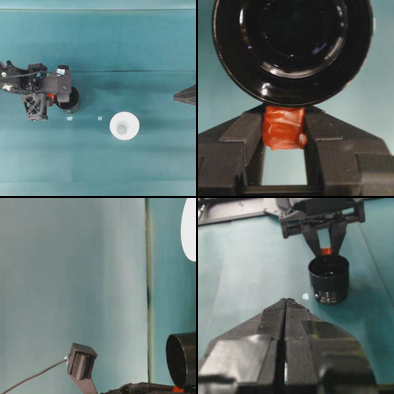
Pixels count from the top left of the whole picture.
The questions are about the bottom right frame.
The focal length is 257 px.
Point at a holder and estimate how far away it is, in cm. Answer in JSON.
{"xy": [329, 279], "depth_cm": 42.1}
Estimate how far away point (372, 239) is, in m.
0.607
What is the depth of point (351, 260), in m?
0.562
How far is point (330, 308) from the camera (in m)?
0.472
